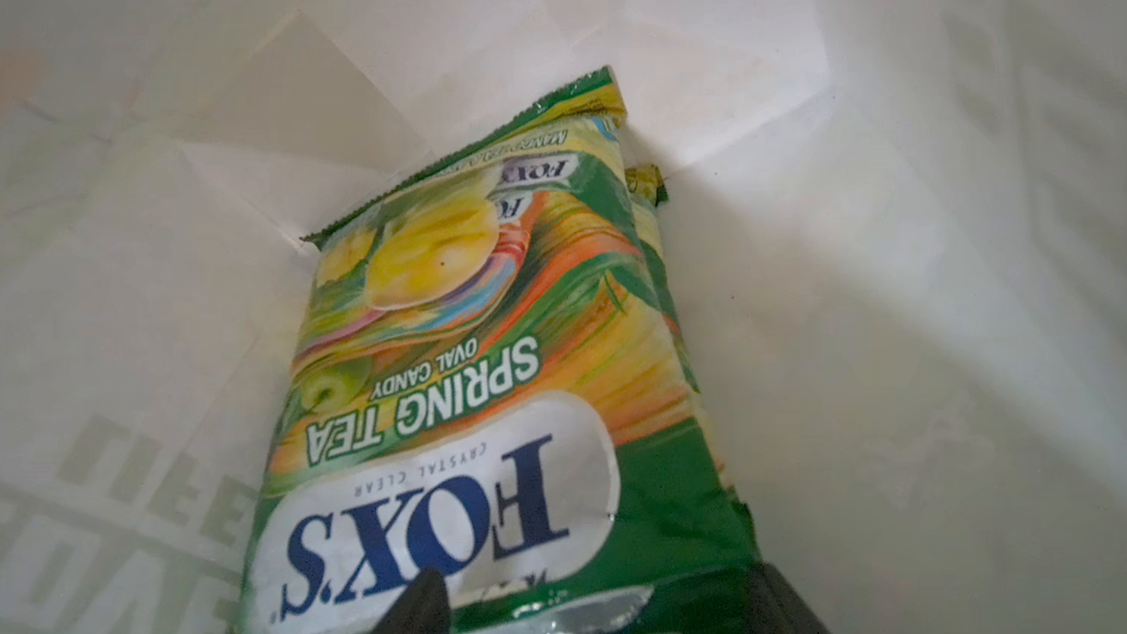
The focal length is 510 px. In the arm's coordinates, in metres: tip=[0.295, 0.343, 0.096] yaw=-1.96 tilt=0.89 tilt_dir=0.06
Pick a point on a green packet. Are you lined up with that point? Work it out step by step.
Green packet: pixel (489, 443)
Spot straight below the gripper: (590, 592)
Error right in the image ≈ -0.025 m
Error up in the image ≈ 0.025 m
Image right, in the arm's axes = (cos(yaw), sin(yaw)) = (cos(-1.96), sin(-1.96)) = (-0.379, -0.925)
Image up, in the arm's axes = (-sin(yaw), cos(yaw)) = (0.925, -0.379)
Move = error right × image right + error up × image up = -0.025 × (-0.379, -0.925) + 0.025 × (0.925, -0.379) = (0.033, 0.014) m
Target = tip + move = (0.295, 0.343) + (0.033, 0.014) = (0.328, 0.357) m
Distance to move = √(0.033² + 0.014²) = 0.036 m
Lined up (within 0.02 m)? 0.036 ≥ 0.02, so no
